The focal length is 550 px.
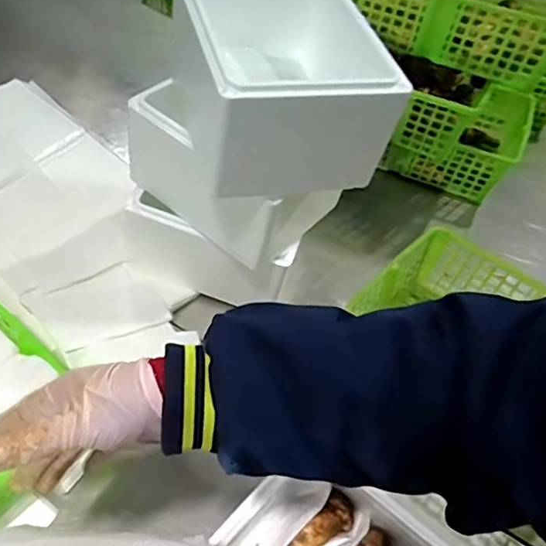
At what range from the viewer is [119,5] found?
1.29 meters

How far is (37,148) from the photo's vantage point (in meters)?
0.90

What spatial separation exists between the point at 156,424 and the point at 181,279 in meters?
0.46

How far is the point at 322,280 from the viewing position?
0.85 m

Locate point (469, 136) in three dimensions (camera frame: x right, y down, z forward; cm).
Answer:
(34.1, -24.0, 104.3)

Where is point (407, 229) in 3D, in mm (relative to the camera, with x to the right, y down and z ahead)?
(212, -69, 925)

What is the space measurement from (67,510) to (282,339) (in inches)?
15.23

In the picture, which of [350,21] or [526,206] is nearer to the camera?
[350,21]

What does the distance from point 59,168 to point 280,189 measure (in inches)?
18.69

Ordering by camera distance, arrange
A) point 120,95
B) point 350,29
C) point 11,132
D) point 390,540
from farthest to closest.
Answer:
point 120,95 > point 11,132 > point 350,29 > point 390,540

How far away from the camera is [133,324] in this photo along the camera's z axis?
27.56 inches

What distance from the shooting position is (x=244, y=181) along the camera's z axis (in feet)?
1.79

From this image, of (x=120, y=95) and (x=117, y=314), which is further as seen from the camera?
(x=120, y=95)

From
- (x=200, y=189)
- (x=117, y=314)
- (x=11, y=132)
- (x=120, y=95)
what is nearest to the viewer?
(x=200, y=189)

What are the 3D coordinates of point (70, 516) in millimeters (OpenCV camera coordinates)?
(-217, 263, 565)

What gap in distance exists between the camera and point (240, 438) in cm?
33.3

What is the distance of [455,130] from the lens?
82.7 cm

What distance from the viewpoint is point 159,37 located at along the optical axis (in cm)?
123.8

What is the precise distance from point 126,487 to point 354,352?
1.231ft

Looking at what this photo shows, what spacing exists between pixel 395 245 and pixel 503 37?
1.017 feet

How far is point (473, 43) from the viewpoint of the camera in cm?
79.7

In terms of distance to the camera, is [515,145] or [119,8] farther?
[119,8]

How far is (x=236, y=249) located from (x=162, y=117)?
171mm
